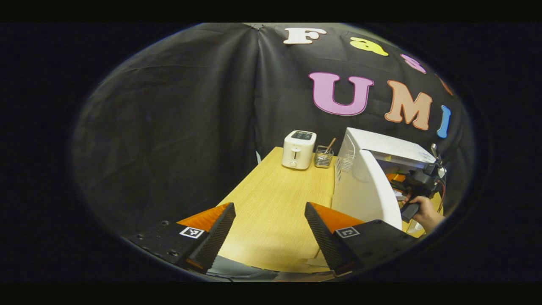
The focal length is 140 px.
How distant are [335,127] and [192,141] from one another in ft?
2.20

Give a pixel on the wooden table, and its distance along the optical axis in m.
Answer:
[279,203], 0.398 m

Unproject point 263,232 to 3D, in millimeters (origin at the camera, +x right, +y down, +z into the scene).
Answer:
(-20, 227, 295)

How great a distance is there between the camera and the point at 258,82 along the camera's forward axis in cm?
64.6

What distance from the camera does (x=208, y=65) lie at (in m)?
0.39

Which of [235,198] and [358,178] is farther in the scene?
[235,198]

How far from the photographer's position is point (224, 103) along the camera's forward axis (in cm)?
54.4

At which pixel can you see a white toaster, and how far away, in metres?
(299, 149), 0.527 metres

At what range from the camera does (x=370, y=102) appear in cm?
47.2

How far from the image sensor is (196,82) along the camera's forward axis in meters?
0.39

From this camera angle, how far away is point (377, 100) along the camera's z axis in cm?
44.8

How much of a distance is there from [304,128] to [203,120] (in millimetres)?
500

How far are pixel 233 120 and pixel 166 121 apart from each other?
0.34 metres

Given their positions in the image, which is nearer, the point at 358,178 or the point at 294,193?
the point at 358,178

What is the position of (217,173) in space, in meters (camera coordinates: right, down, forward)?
(-0.266, 0.102, 0.616)

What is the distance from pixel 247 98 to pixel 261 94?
0.08 m

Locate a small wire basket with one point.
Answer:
(324, 155)

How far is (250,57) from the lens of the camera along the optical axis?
0.54m

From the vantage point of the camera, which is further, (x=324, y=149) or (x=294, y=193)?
(x=324, y=149)

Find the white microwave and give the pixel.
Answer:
(381, 152)

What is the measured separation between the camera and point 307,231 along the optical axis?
29.8 centimetres
